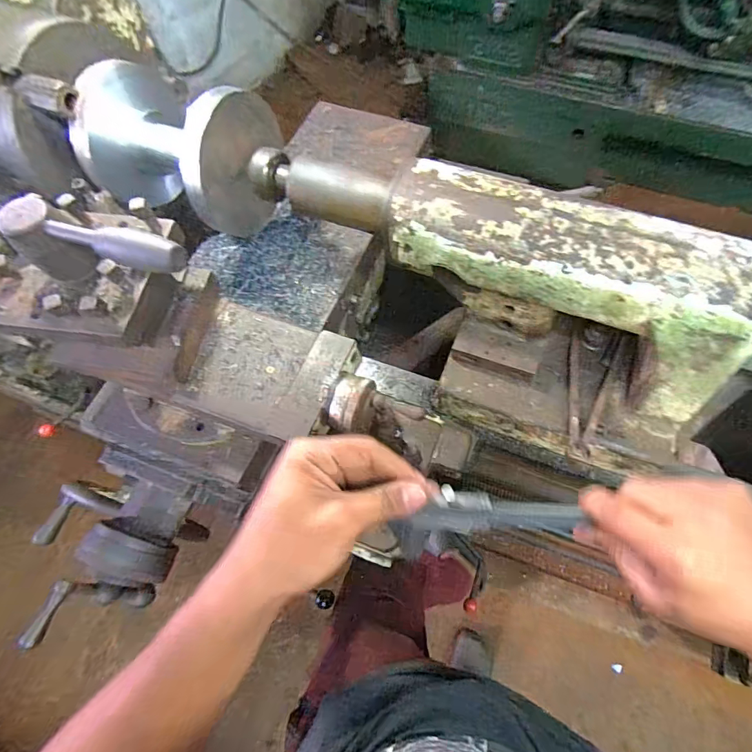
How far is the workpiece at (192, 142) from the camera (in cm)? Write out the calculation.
Endpoints: (75, 91), (284, 141)
Physical size ≈ 26.9 cm
Size in the image = √((284 − 75)² + (141 − 91)²) = 215 px
Focal length ≈ 440 px
Distance = focal length × physical size / size in the image = 440 × 26.9 / 215 = 55.1 cm
